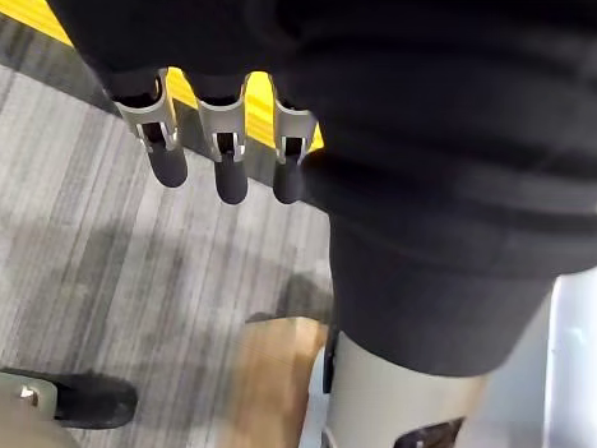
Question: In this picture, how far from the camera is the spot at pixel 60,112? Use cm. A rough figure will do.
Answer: 58

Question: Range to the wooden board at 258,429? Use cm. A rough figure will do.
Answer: 57

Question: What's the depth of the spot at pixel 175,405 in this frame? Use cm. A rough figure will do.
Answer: 54

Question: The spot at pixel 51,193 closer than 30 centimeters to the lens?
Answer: No

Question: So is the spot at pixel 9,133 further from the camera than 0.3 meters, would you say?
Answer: Yes

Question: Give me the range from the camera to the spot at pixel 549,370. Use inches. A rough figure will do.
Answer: 9

